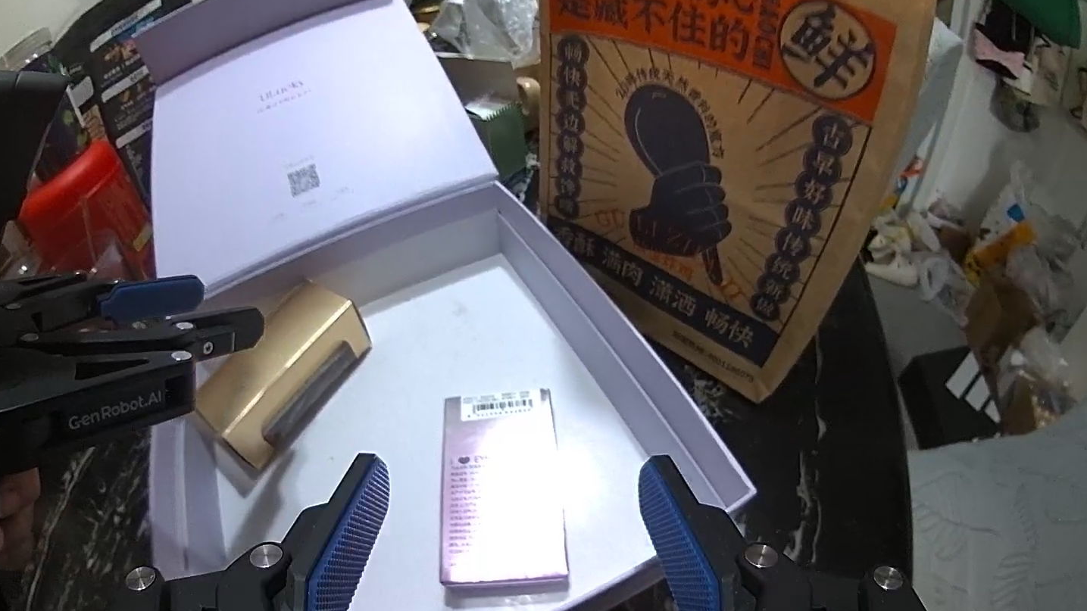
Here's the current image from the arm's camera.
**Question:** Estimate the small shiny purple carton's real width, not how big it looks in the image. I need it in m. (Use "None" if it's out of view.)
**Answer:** 0.051 m

